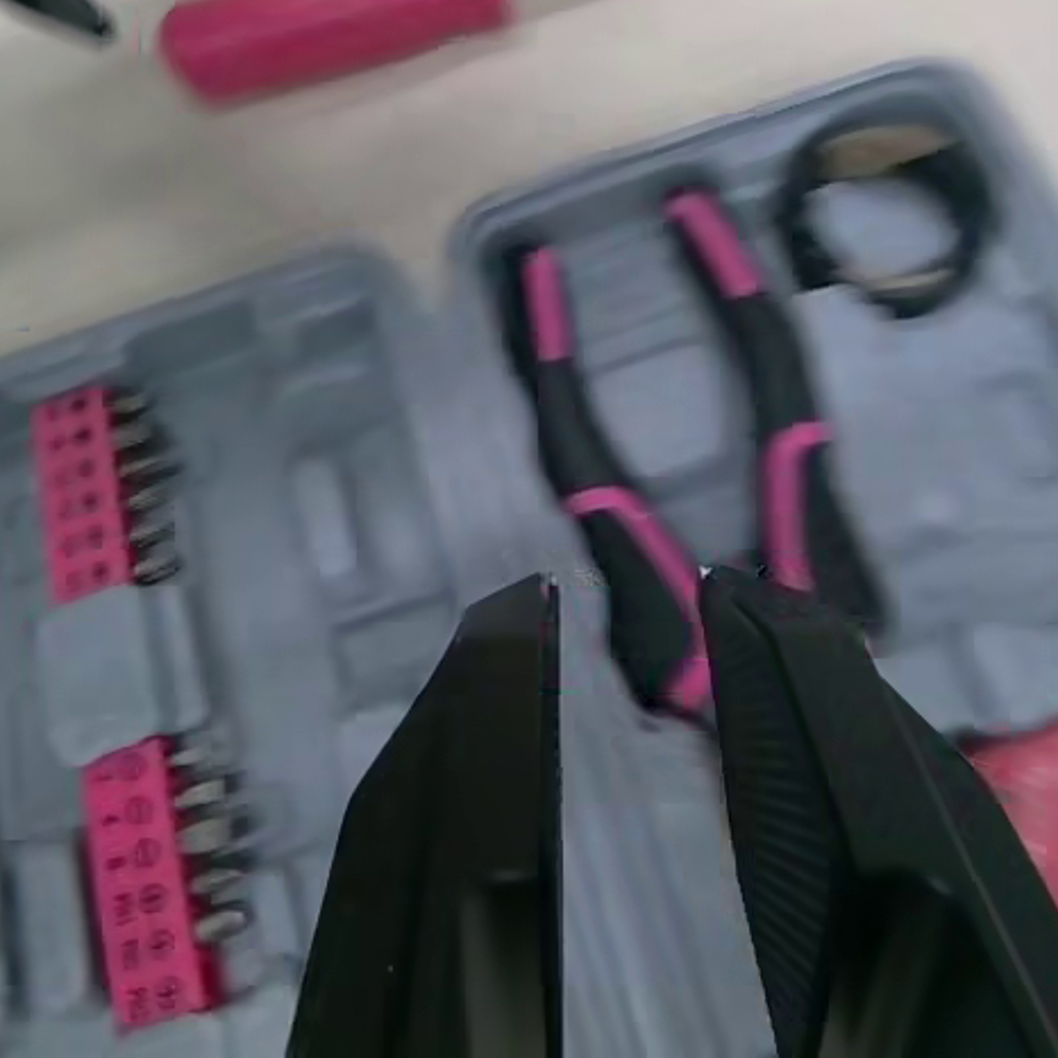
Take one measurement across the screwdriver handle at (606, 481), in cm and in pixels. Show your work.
Physical span ≈ 9.8 cm
Edge pixels: (521, 255), (694, 714)
Span in pixels = √((694 − 521)² + (714 − 255)²) = 491 px
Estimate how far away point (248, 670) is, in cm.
17.6
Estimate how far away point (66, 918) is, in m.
0.158
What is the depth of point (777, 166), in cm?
18.6
